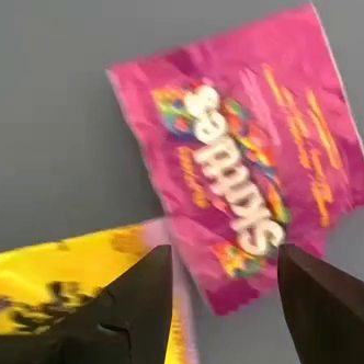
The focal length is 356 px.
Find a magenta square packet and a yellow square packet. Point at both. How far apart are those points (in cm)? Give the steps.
Magenta square packet: at (250, 165), depth ~ 11.6 cm
Yellow square packet: at (47, 287), depth ~ 10.8 cm
Offset across the image ~ 7.4 cm
Depth offset = 11.6 - 10.8 = 0.8 cm
Straight-line distance = sqrt(offset across the image**2 + depth offset**2) = sqrt(7.4**2 + 0.8**2) = 7.4 cm
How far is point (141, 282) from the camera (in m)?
0.079
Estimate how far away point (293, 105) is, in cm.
11.9
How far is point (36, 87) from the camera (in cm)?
11.4
